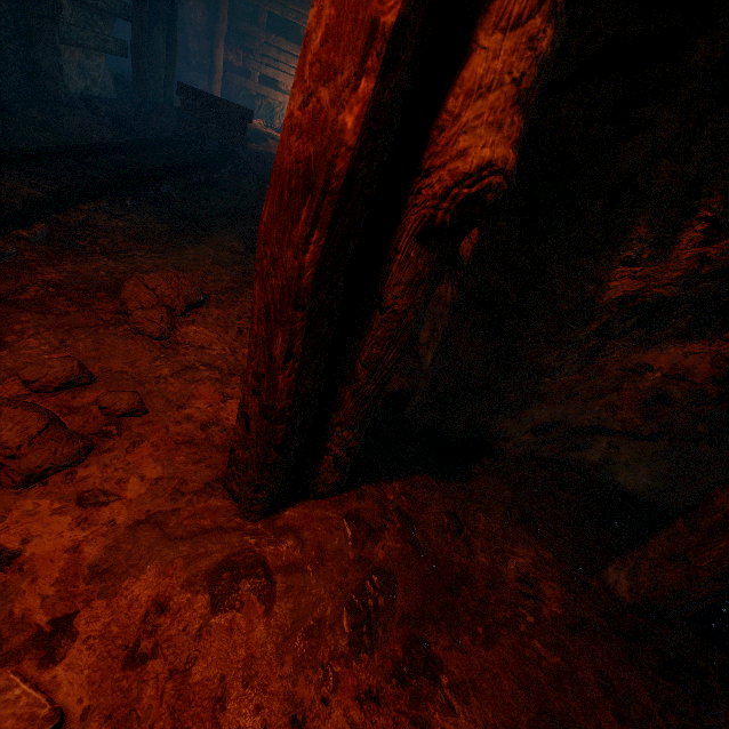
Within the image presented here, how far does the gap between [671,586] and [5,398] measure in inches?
115

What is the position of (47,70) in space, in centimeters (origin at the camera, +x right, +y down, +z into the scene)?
(-412, -382, 475)

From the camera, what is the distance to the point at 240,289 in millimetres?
2680

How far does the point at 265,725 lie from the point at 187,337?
180cm

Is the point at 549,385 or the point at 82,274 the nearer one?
the point at 549,385

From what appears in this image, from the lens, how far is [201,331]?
2.25 meters

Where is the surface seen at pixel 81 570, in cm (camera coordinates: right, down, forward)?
(-93, 68, 121)

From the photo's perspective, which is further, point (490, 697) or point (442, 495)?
point (442, 495)

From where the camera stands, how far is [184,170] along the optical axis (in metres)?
4.66

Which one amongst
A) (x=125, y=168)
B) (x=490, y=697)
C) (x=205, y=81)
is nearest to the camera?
(x=490, y=697)

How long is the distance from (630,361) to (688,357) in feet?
0.91

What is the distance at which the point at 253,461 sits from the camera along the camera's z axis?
1297 mm

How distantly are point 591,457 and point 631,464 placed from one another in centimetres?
23

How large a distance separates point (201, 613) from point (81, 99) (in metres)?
7.85

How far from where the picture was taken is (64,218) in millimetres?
2784

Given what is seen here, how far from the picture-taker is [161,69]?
8011 mm

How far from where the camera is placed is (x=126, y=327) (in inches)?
81.9

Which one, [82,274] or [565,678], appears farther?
[82,274]

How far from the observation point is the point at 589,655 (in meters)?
1.51

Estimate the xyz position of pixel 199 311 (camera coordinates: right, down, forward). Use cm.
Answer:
(-106, -34, 235)

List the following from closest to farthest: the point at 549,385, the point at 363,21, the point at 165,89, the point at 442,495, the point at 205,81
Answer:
the point at 363,21, the point at 442,495, the point at 549,385, the point at 165,89, the point at 205,81

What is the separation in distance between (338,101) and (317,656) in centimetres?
155

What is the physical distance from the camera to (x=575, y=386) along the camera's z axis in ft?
7.37
